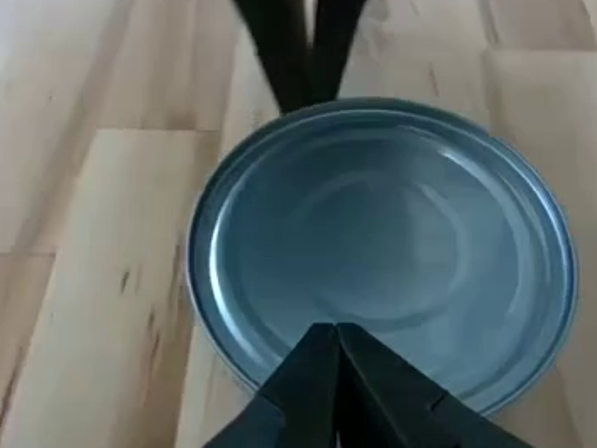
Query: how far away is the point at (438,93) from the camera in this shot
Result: 18.7 cm
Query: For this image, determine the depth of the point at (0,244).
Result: 15.8 cm
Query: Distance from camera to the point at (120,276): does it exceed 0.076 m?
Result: yes
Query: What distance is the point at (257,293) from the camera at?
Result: 13.4 cm
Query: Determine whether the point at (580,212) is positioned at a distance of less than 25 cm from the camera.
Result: yes
